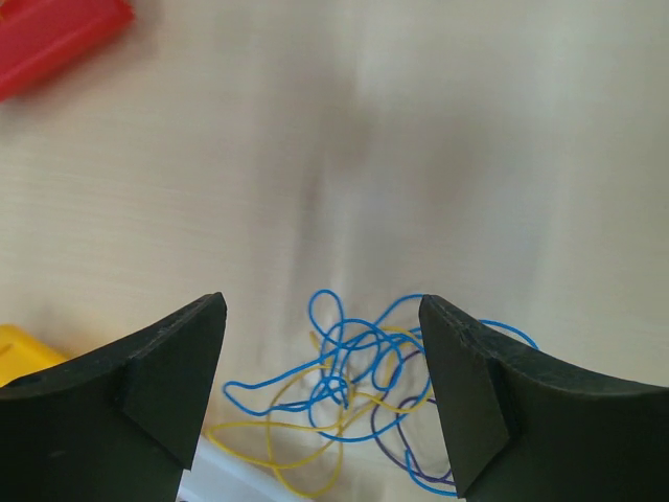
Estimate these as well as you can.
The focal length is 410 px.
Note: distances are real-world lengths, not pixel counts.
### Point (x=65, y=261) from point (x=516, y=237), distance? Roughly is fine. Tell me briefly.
About 28 cm.

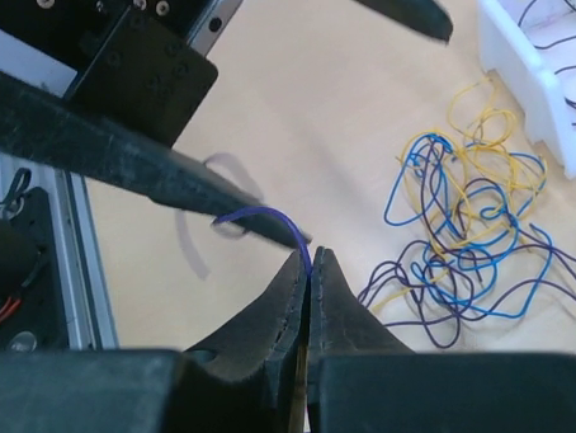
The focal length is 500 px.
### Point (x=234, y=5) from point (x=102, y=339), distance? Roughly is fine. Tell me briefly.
About 31 cm.

